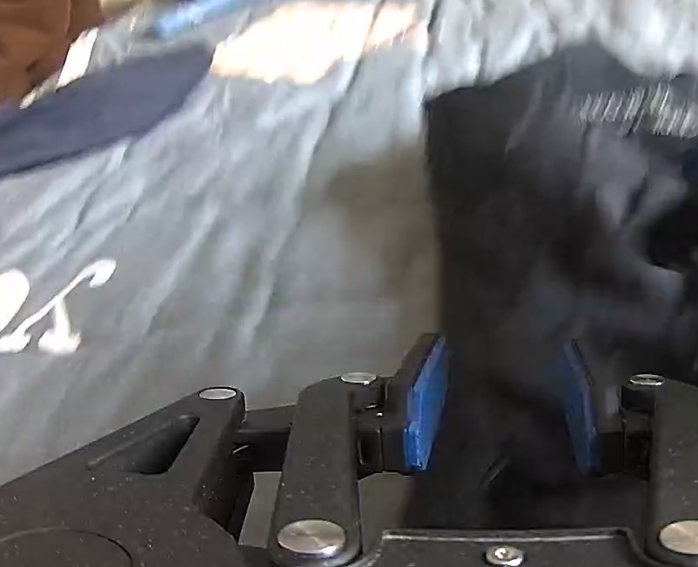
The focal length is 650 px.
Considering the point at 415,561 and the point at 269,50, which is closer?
the point at 415,561

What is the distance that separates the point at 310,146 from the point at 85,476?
14.07 inches

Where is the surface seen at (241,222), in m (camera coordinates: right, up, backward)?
(-0.060, 0.032, -0.356)

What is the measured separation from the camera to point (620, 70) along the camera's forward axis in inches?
13.62

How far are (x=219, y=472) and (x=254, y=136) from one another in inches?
15.05

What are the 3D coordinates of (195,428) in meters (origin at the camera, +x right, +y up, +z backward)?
(-0.024, -0.022, -0.095)

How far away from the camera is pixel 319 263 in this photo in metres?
0.315

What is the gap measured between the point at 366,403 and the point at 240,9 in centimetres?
77.7

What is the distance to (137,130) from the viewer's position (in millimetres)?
485

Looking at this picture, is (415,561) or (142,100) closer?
(415,561)

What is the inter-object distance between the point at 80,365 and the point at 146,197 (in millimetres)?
149

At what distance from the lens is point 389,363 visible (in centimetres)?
25.3

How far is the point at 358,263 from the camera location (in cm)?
30.8

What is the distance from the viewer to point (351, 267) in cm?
30.6

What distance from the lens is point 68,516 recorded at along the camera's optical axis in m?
0.068

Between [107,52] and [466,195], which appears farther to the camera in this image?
[107,52]

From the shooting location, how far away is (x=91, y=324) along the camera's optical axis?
0.310m
